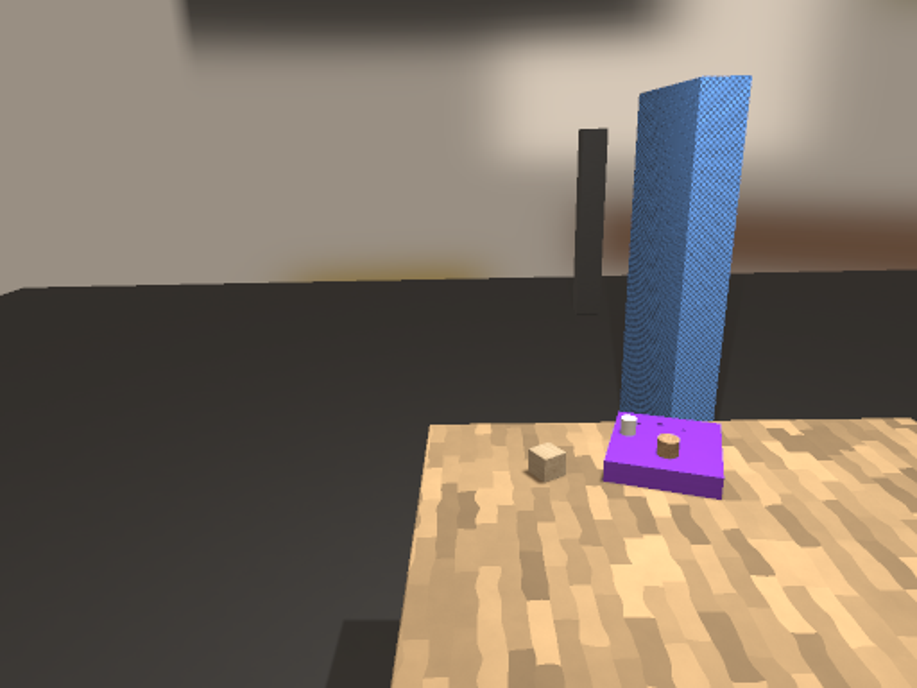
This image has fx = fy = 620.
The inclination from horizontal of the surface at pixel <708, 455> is 0°.
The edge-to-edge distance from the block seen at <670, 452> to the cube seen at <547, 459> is 0.065 metres.
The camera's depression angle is 18°.
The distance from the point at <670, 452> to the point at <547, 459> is 0.210 metres.
